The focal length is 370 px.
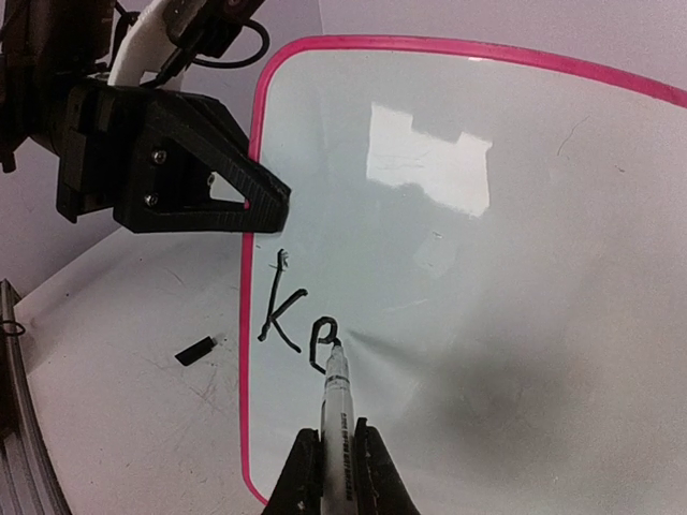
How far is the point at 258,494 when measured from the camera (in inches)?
8.48

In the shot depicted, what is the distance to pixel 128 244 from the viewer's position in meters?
0.51

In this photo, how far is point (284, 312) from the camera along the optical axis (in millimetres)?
166

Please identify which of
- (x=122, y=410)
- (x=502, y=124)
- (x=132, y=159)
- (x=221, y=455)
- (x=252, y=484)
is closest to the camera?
(x=502, y=124)

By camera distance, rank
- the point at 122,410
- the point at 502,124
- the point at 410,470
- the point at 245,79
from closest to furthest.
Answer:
the point at 410,470 < the point at 502,124 < the point at 122,410 < the point at 245,79

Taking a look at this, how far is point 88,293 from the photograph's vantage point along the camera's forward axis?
0.44 metres

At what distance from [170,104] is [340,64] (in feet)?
0.25

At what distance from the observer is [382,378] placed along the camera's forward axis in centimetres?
15.1

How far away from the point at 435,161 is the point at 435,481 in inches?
5.67

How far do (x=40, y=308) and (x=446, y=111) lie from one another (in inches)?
23.02

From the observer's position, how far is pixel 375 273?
5.55 inches

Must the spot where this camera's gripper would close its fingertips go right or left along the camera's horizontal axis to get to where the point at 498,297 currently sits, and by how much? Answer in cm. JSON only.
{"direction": "right", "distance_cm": 5.5}

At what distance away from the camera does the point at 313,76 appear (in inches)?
5.19

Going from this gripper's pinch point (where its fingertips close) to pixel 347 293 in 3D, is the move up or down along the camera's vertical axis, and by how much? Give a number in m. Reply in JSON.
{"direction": "up", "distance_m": 0.037}

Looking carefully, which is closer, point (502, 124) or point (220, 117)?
point (502, 124)

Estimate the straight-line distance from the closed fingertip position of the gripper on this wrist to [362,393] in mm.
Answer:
65

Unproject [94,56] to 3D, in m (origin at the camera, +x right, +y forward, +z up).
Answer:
(-0.143, 0.165, 0.121)

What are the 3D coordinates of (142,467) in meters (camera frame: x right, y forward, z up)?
(-0.172, 0.264, -0.186)

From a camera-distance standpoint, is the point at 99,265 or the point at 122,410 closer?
the point at 122,410

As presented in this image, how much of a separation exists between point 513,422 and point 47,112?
0.29 m

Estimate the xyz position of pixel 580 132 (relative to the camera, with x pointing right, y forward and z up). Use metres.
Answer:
(0.078, 0.095, 0.040)

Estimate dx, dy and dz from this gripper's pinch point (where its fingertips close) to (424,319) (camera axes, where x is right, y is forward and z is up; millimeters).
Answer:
(32, 42, 29)

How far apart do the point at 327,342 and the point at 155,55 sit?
6.24 inches

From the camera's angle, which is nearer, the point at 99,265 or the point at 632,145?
the point at 632,145

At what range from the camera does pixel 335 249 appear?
14.6 cm

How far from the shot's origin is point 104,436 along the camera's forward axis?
287 mm

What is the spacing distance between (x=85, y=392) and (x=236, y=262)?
0.24 m
